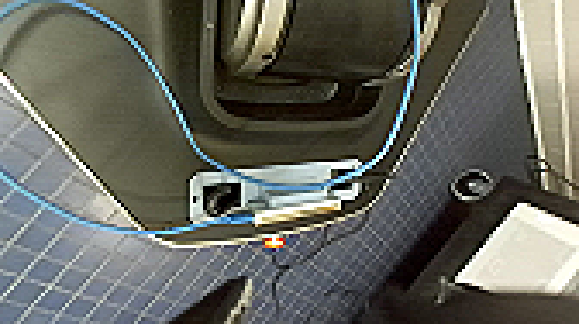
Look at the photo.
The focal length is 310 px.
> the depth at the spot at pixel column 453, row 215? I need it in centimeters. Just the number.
127.6
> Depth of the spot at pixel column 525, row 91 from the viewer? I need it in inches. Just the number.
48.5
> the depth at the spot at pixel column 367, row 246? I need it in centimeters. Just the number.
104.5
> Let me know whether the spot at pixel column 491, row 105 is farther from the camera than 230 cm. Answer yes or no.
no
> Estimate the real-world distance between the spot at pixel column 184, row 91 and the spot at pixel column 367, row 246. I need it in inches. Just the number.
36.4
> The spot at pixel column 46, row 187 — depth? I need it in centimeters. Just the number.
50.8
